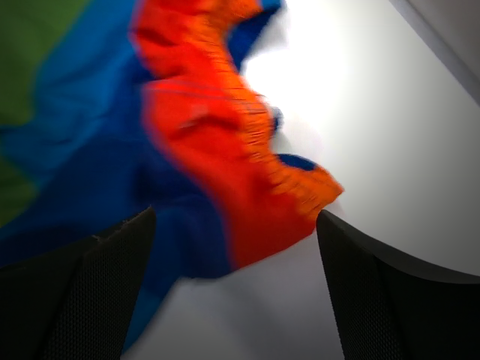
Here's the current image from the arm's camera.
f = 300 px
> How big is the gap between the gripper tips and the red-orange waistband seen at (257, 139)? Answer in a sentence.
It measures 3.5 in.
